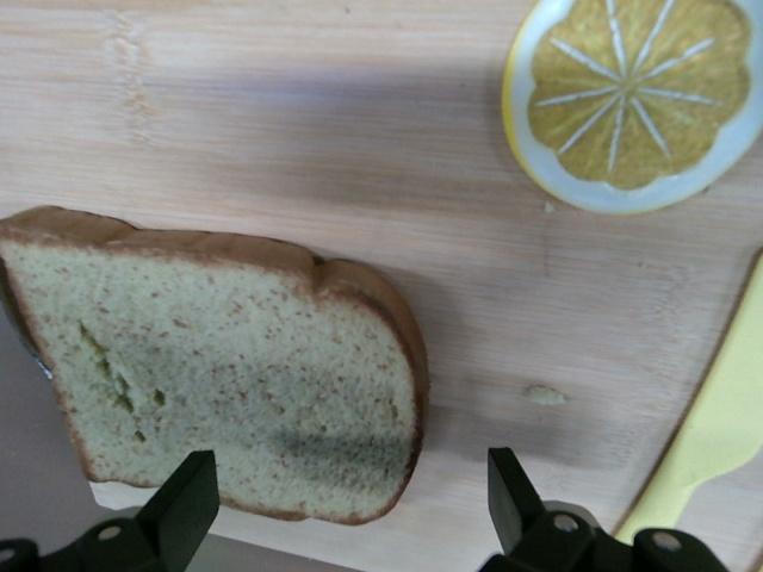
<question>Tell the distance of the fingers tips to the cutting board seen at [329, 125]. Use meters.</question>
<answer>0.111 m.</answer>
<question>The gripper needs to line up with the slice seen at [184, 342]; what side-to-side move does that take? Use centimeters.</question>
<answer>Left: 5.6 cm.</answer>
